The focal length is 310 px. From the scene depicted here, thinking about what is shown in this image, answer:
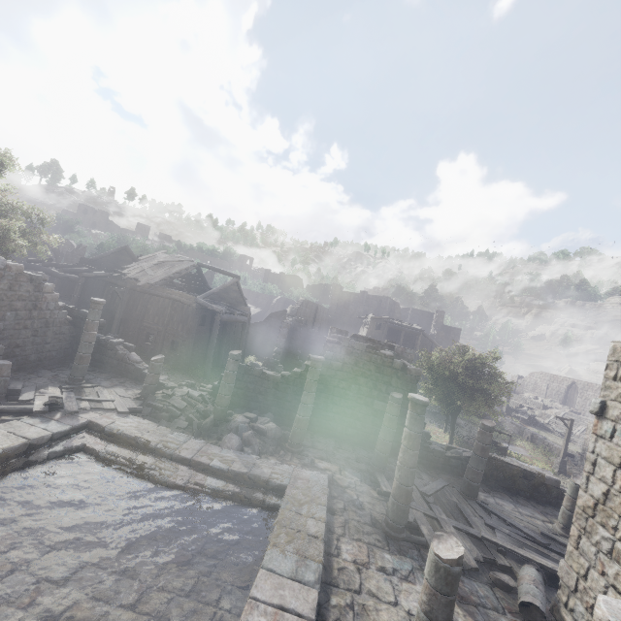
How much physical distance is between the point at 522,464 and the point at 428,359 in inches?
509

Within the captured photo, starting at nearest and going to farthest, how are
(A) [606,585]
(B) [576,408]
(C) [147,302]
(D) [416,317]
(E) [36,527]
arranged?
(A) [606,585], (E) [36,527], (C) [147,302], (B) [576,408], (D) [416,317]

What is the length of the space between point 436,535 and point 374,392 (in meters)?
9.33

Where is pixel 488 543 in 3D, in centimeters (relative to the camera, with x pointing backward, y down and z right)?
(-933, 701, 535)

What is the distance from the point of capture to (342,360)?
15.4 m

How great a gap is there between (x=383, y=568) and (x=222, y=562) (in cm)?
386

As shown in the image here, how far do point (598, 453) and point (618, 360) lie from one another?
1765 mm

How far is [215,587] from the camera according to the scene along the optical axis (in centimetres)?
627

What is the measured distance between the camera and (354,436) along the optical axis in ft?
49.5

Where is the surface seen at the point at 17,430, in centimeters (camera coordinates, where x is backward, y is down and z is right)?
(-879, 339, -828)

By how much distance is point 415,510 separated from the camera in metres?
10.2

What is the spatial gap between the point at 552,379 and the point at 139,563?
62.4 m

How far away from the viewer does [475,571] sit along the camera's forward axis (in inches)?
327

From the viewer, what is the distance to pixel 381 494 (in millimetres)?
11000

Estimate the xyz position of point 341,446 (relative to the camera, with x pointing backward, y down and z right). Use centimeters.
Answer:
(-1427, 627, 141)

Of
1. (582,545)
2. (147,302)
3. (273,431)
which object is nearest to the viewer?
(582,545)

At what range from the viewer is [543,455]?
101ft

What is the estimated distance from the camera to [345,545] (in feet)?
26.2

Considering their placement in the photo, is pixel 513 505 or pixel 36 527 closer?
pixel 36 527

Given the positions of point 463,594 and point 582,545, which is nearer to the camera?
point 582,545

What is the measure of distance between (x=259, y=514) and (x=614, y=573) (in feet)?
24.8

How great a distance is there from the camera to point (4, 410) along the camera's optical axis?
32.3 feet

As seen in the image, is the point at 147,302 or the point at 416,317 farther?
the point at 416,317
